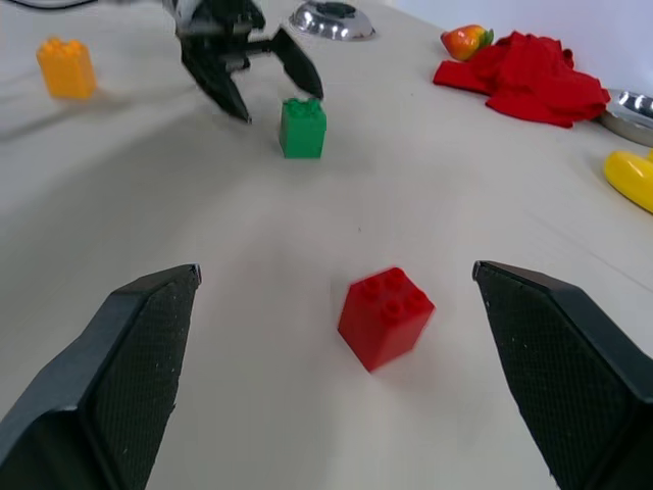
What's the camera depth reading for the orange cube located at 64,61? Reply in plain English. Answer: Looks like 332 mm.
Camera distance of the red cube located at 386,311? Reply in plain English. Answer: It's roughly 185 mm from the lens.
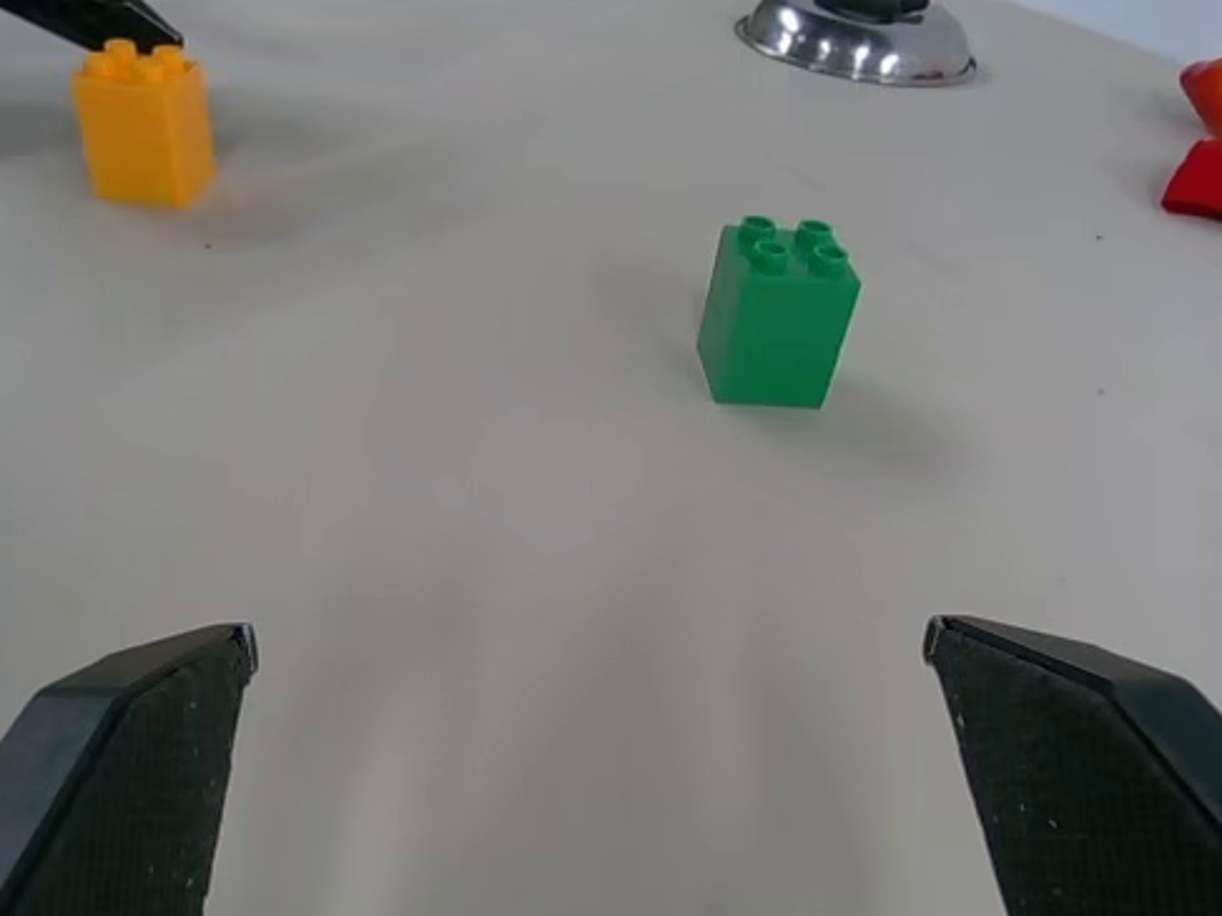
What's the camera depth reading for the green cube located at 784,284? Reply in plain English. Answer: Looks like 254 mm.
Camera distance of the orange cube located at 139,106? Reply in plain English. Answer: It's roughly 300 mm from the lens.
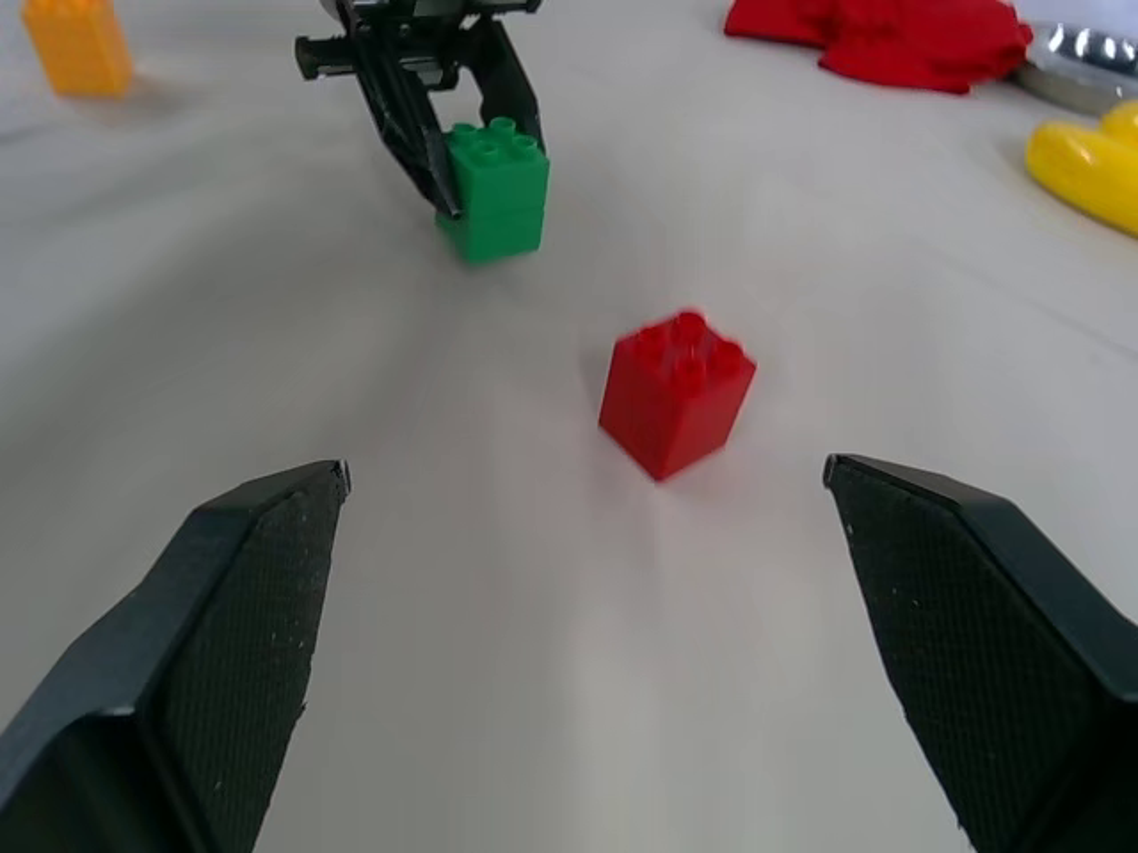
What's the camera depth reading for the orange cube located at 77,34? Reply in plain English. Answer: Looks like 326 mm.
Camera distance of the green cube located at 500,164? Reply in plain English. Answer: It's roughly 254 mm from the lens.
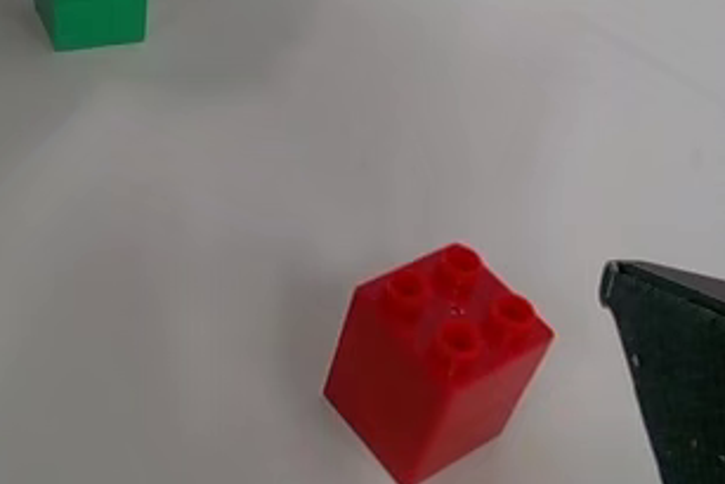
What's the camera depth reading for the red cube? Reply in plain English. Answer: Looks like 185 mm.
